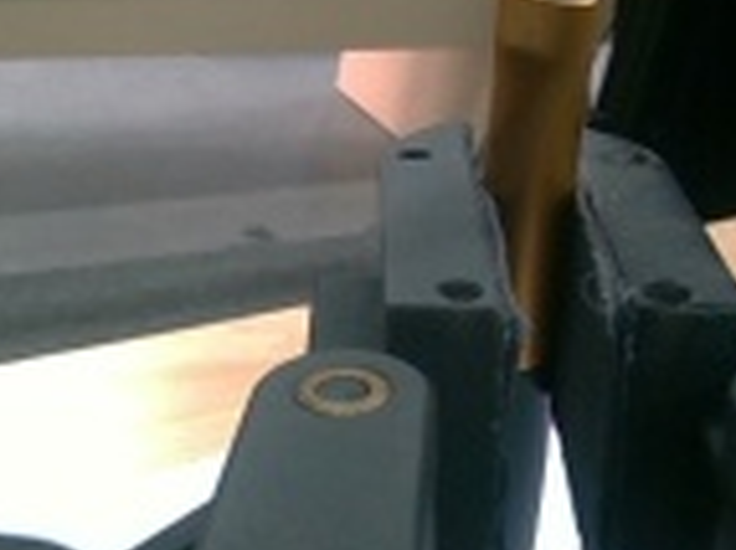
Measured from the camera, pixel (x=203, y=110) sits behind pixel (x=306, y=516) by 225.5 cm.
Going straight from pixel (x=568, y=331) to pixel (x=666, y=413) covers 1.7 cm.
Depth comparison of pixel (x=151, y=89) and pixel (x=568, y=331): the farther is pixel (x=151, y=89).
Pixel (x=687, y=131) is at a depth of 157.9 cm.
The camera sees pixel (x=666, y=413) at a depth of 8.1 cm.
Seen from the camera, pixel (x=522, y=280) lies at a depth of 10.0 cm.
